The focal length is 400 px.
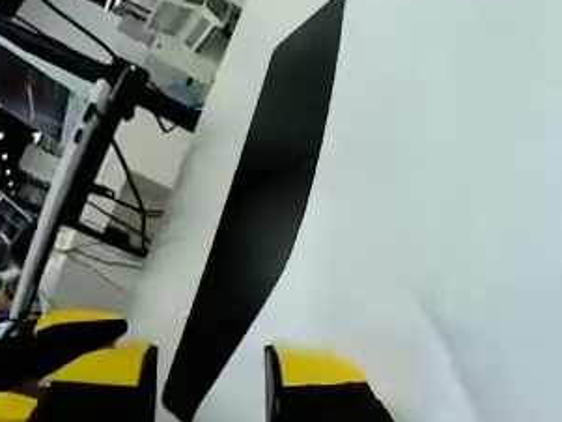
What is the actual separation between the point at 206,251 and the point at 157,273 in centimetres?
10.3

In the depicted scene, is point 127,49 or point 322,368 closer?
point 322,368

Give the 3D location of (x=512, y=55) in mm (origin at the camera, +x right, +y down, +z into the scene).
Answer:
(87, -53, 118)

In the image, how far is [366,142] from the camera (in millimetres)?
183

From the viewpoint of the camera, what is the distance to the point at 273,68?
1.119ft

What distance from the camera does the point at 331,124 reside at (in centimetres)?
21.9

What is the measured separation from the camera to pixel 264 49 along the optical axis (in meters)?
0.393

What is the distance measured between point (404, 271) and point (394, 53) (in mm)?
116

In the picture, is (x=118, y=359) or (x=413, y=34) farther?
(x=413, y=34)

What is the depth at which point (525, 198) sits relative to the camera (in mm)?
100

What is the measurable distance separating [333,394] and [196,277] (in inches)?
8.54

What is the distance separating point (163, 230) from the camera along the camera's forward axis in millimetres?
420

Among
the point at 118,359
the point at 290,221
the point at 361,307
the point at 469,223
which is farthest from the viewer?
the point at 290,221

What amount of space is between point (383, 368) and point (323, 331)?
3.8cm

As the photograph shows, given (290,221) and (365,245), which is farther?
(290,221)

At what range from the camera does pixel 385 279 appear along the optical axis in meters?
0.138

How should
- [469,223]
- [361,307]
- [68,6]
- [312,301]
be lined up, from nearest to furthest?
[469,223] → [361,307] → [312,301] → [68,6]

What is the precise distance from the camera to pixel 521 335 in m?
0.085

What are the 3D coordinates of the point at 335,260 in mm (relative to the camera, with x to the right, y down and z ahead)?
(24, 21, 168)

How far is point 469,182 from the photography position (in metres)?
0.122

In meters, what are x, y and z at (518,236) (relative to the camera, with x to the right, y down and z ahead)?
(0.068, 0.008, 0.098)

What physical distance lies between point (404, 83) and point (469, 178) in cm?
7.1

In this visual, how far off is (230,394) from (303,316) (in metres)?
0.060
